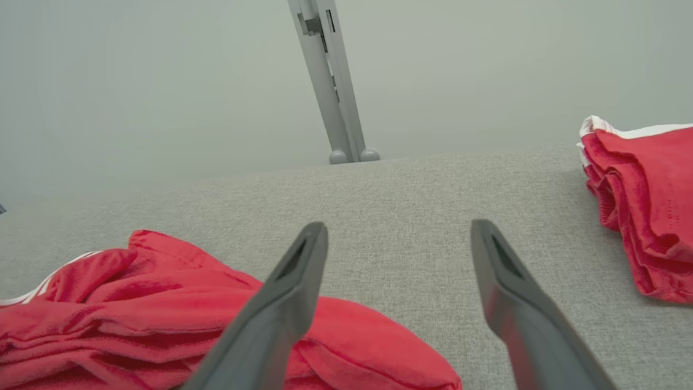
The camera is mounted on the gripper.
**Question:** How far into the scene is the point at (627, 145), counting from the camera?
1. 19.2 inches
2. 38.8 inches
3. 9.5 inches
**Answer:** 3

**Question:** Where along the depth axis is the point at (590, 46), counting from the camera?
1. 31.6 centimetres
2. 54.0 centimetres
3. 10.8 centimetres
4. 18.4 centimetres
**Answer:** 2

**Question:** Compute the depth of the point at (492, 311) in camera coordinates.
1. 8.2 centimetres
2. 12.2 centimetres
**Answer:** 1

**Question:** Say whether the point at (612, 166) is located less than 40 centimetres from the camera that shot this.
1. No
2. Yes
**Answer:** 2

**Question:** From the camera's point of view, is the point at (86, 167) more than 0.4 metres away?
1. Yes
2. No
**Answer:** 1

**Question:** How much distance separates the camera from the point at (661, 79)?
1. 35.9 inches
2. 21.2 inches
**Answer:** 2

